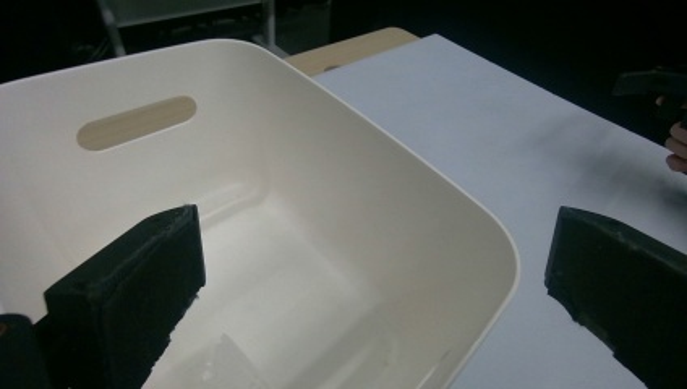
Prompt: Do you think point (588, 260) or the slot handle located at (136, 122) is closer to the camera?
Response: Point (588, 260)

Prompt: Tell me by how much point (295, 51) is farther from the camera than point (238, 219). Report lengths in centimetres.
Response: 177.8 cm

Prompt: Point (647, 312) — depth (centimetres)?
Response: 6.4 cm

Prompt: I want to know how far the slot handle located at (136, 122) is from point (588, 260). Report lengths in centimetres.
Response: 46.0 cm

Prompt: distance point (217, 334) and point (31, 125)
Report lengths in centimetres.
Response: 17.9 cm

